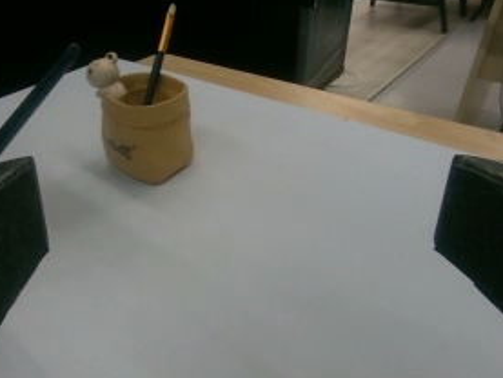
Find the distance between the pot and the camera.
roughly 0.319m
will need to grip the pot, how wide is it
roughly 0.077m
